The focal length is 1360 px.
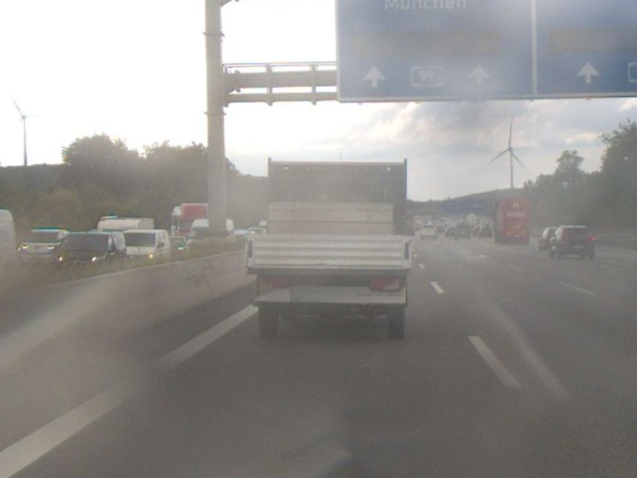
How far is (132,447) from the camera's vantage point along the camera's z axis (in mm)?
9461

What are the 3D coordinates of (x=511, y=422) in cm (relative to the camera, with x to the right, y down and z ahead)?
(153, 139, 1073)

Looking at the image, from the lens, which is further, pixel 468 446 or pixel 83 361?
pixel 83 361

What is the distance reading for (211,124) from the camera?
4724 centimetres

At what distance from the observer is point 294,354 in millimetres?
16362

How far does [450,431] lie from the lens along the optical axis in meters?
10.2

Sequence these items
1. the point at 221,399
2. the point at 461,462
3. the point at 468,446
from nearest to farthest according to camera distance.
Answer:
the point at 461,462, the point at 468,446, the point at 221,399

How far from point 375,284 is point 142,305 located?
5.67 metres

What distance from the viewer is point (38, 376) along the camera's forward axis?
45.3 ft

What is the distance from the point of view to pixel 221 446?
9644 millimetres

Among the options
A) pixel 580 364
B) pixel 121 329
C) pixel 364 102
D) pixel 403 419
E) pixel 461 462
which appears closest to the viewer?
pixel 461 462

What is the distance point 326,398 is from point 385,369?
9.13 ft

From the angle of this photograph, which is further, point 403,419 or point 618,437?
point 403,419

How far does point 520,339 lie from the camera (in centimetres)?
1888

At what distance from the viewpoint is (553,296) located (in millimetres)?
29958

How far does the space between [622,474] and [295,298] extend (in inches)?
301

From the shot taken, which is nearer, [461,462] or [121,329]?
[461,462]

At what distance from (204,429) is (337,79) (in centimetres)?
3773

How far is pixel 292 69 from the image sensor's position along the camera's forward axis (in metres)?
45.4

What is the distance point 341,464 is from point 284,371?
6.14m

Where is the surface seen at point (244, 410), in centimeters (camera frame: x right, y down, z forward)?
(-61, 136, 1140)

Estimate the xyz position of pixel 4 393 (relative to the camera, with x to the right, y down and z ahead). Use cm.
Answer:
(-281, 133, 1248)

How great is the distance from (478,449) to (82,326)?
813 centimetres
